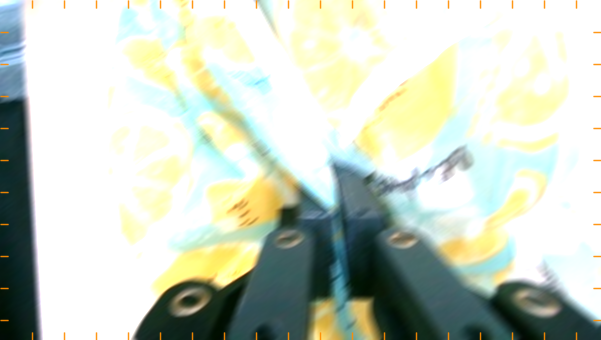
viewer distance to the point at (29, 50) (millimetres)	182
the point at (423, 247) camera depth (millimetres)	67
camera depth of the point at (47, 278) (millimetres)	120
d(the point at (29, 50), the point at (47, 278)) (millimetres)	144
